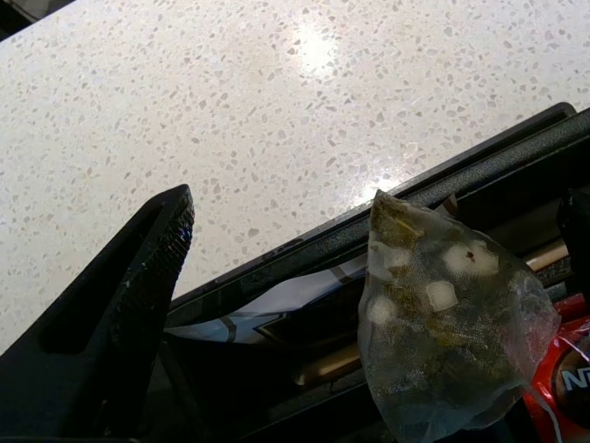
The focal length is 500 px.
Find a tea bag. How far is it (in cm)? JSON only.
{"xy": [459, 318], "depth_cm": 10.4}
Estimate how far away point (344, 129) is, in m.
0.241
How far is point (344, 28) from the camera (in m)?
0.245
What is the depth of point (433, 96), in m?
0.235
